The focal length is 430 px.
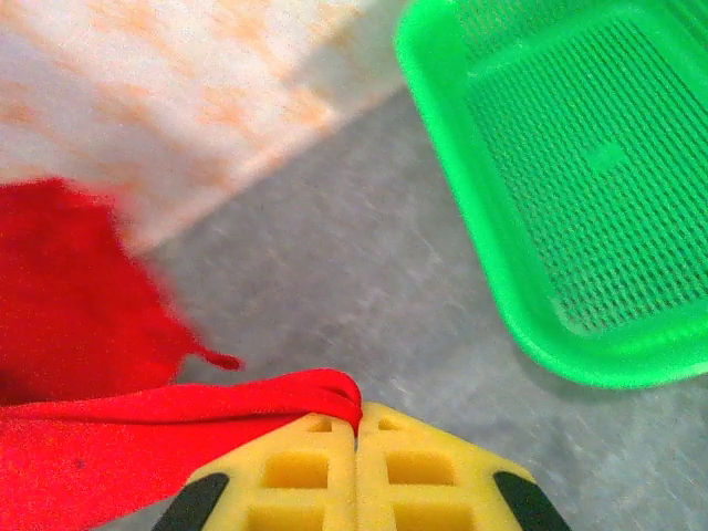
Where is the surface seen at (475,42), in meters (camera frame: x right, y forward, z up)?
(0.116, 0.427, 0.218)

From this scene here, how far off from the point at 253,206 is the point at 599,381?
1.328ft

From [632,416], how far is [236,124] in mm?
460

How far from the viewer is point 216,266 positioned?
1.672 feet

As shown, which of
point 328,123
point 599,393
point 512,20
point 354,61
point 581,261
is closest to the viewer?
point 599,393

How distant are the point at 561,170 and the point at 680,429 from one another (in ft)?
0.727

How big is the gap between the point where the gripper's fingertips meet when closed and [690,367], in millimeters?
222

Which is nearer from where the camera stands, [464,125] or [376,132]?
[464,125]

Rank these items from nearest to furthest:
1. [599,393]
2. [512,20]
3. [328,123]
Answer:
[599,393]
[512,20]
[328,123]

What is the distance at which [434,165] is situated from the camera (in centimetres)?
44.5

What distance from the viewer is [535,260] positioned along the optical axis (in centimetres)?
36.9

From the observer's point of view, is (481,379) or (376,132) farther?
(376,132)

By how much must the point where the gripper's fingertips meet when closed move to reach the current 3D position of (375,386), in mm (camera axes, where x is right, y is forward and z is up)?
(15, 295, -77)

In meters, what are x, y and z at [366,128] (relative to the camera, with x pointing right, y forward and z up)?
(0.009, 0.496, 0.153)

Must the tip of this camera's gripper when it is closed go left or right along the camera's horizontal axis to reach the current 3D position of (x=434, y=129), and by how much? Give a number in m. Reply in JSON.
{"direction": "right", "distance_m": 0.059}

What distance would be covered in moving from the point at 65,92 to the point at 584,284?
0.482 meters

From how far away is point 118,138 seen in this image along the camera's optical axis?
442 mm

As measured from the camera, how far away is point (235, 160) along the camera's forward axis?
0.522m

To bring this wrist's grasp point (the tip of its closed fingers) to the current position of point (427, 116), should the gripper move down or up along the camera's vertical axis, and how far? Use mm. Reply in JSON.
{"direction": "up", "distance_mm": 152}

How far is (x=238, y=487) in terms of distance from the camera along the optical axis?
0.061 m

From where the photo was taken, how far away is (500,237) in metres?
0.321

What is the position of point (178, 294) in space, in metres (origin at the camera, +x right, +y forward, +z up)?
(-0.216, 0.517, -0.039)

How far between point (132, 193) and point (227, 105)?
15.9 cm

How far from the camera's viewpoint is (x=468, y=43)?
0.425m

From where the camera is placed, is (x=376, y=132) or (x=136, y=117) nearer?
(x=136, y=117)

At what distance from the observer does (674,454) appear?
0.294 metres

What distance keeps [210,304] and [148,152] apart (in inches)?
7.11
